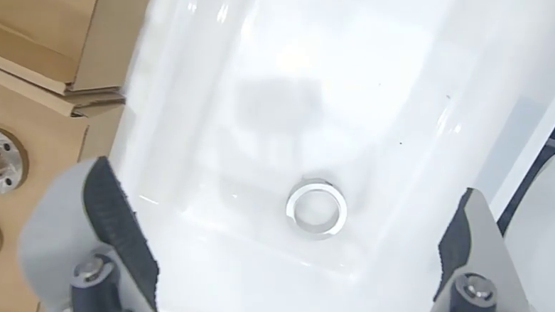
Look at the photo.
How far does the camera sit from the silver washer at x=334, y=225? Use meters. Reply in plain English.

In camera coordinates, the silver washer at x=334, y=225 has a depth of 0.273 meters.

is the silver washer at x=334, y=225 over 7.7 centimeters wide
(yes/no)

No

